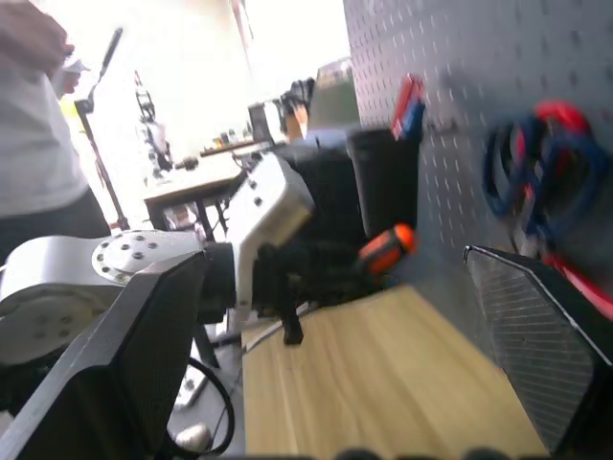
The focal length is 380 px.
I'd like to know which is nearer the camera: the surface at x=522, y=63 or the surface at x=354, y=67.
The surface at x=522, y=63.
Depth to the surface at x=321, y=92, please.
1016 millimeters.
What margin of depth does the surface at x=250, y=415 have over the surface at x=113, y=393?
375 millimeters.
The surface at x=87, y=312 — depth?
226 millimeters.
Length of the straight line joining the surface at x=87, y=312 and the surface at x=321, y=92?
913 millimeters.
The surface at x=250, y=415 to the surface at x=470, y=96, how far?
406 millimeters.
